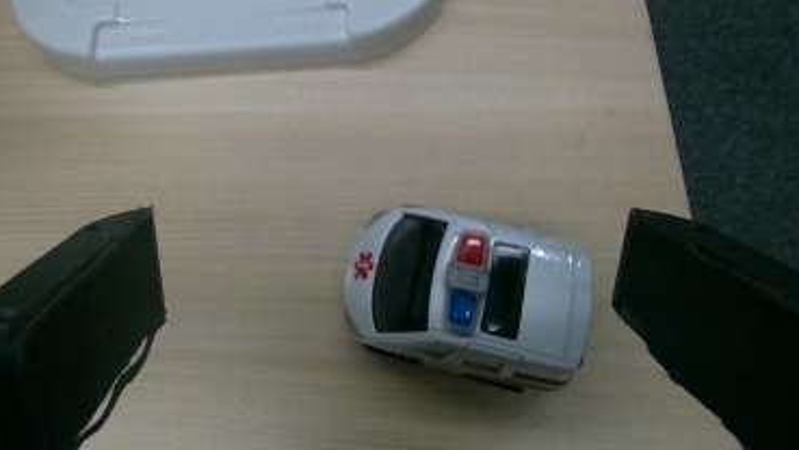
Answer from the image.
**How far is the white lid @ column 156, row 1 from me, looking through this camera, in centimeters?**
17.6 cm

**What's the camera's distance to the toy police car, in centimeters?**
10.9 cm

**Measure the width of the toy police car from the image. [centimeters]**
3.9 cm

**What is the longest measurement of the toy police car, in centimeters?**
5.7 cm

